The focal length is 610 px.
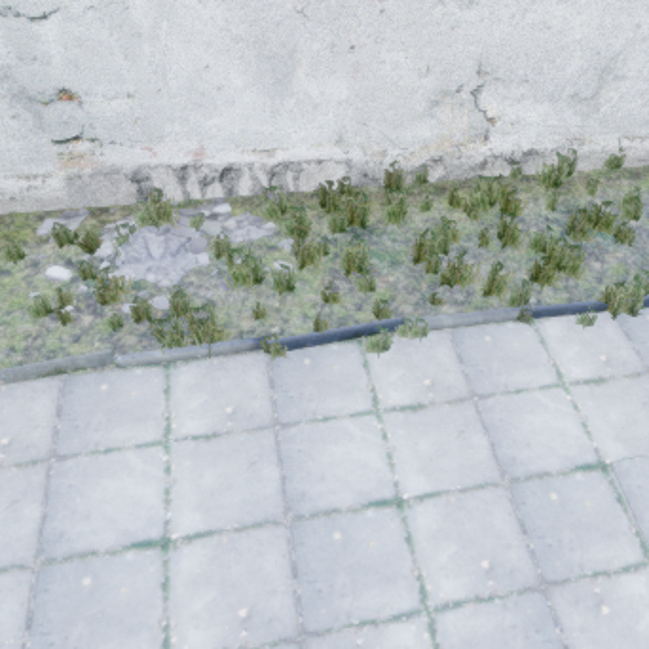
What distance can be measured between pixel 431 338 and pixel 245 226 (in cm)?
291

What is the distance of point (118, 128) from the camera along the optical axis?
7731 millimetres

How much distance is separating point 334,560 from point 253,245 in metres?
4.21

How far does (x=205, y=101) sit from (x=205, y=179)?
1012mm

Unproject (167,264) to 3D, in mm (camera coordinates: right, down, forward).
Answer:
(-1780, -648, 7567)

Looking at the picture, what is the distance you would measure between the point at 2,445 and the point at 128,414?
3.56ft

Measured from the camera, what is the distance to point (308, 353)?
653cm

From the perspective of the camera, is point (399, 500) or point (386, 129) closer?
point (399, 500)

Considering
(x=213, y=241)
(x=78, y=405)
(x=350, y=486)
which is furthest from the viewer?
(x=213, y=241)

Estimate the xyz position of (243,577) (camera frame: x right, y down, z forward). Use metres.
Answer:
(-0.64, 2.07, 4.85)

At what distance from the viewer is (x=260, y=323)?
6.87 m

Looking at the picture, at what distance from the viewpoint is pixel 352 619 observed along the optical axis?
4.55 metres

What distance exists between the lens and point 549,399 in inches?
235

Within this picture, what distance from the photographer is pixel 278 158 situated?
8214 mm

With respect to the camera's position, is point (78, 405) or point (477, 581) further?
point (78, 405)

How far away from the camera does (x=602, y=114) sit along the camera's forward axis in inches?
326

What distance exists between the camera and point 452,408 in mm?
5936

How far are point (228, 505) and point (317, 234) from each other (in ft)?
12.6

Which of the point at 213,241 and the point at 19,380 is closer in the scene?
the point at 19,380

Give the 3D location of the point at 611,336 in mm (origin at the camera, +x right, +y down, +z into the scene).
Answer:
(3269, 148, 6542)

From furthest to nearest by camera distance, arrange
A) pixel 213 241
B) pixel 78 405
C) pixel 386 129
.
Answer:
pixel 386 129
pixel 213 241
pixel 78 405

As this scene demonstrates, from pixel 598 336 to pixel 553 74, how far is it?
11.6ft

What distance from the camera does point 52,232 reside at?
26.4 ft
